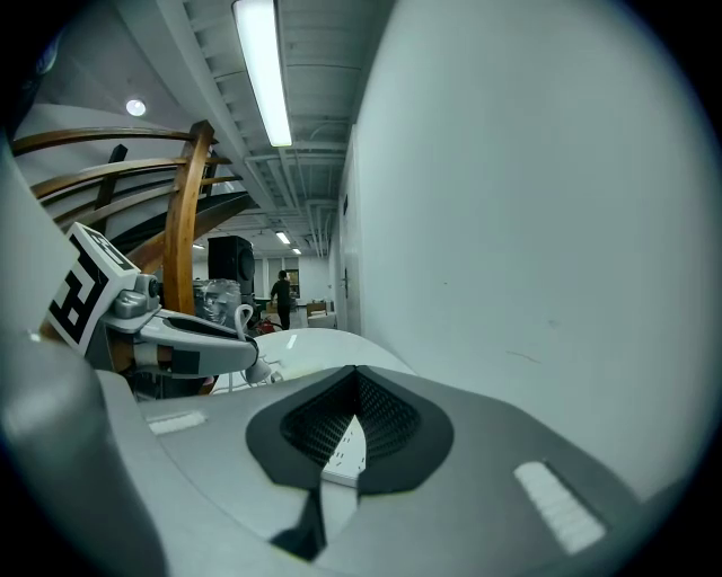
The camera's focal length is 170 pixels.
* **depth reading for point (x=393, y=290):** 22.5 inches
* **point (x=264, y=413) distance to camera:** 2.1 inches
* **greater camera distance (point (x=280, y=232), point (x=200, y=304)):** point (x=280, y=232)
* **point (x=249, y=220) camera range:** 118.8 inches
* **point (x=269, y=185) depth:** 85.3 inches
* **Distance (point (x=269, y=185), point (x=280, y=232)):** 51.4 inches
